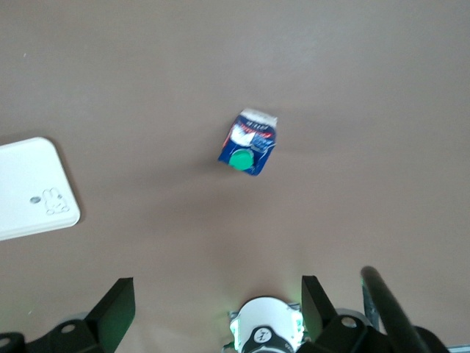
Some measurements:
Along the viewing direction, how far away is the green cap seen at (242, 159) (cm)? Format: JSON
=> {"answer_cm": 43.4}
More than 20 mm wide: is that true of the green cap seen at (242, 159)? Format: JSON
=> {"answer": true}
